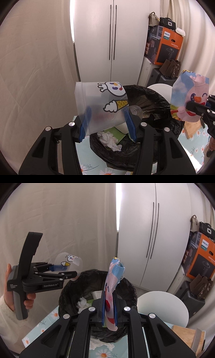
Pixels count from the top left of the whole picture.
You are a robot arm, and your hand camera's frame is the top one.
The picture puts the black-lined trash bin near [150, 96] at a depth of 25.4 cm.
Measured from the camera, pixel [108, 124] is 8.7 cm away.
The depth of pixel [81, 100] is 7.9 cm.
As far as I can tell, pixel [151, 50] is 94.1 cm from the camera.
